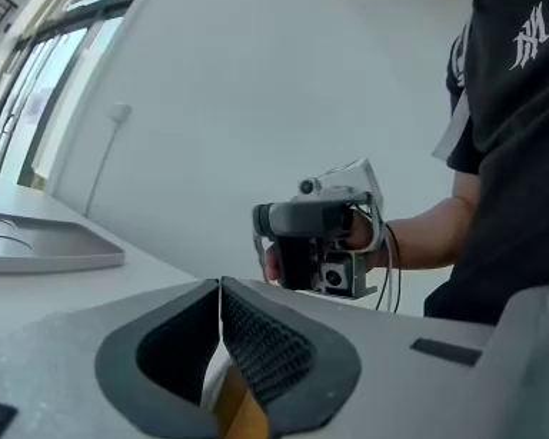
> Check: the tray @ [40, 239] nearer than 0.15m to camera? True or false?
false
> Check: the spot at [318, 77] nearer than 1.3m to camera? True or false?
true
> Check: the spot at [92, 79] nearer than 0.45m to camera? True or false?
false
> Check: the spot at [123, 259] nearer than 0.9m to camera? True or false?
true
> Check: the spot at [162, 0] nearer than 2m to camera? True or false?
true
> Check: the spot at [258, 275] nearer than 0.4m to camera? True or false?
false
